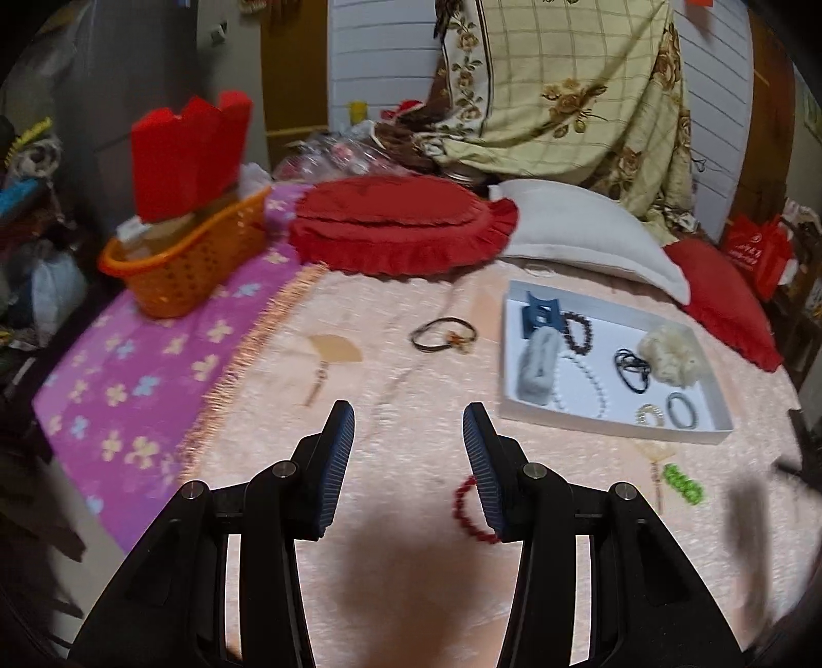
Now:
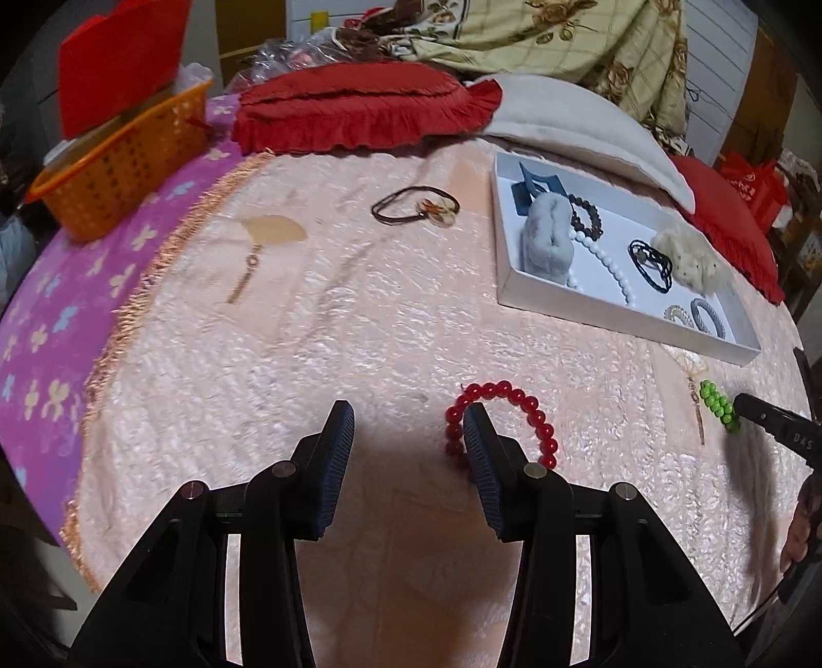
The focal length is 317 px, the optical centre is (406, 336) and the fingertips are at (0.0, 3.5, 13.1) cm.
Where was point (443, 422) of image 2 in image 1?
[454, 497]
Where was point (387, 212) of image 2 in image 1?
[421, 340]
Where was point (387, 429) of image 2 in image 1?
[417, 500]
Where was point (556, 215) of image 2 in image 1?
[547, 348]
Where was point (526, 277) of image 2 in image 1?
[518, 402]
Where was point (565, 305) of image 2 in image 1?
[548, 418]
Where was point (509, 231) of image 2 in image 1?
[514, 355]
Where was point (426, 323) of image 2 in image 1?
[446, 432]
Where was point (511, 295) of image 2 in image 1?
[508, 411]
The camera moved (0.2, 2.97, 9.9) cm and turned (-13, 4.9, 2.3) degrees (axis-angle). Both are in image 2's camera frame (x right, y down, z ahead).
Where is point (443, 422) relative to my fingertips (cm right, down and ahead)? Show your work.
Match in image 1: (454, 497)
Lens distortion: too large to triangulate
Depth by eye ≈ 16.5 cm
Right of the camera = (x − centre x) × depth ÷ focal length = (443 − 406) × 16.5 ÷ 317 = 1.9 cm
Down from the camera = (y − centre y) × depth ÷ focal length = (422 − 336) × 16.5 ÷ 317 = 4.5 cm
From the fingertips = (right, down, depth) − fingertips = (1.9, 4.5, 16.5) − (0.0, 3.5, 13.1) = (1.9, 1.0, 3.4) cm
Between the fingers? no
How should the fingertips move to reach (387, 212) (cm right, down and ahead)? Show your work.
Match in image 1: (421, 340)
Lens distortion: too large to triangulate
Depth by eye ≈ 26.2 cm
Right of the camera ≈ -1.7 cm
Down from the camera ≈ -10.8 cm
From the fingertips = (right, down, depth) − fingertips = (-1.7, -10.8, 26.2) − (0.0, 3.5, 13.1) = (-1.7, -14.3, 13.1) cm
Between the fingers? no
